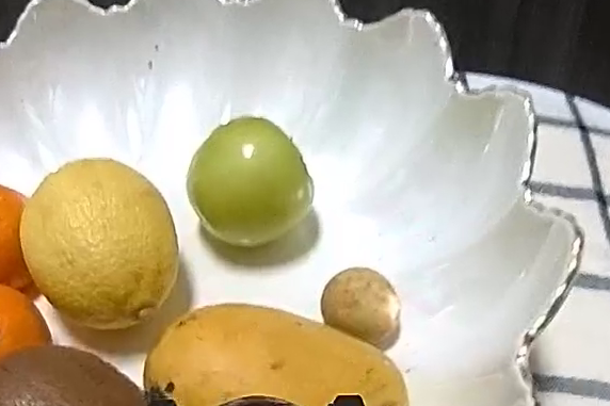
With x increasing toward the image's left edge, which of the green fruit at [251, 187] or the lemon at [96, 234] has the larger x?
the lemon
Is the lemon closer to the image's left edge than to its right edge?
yes
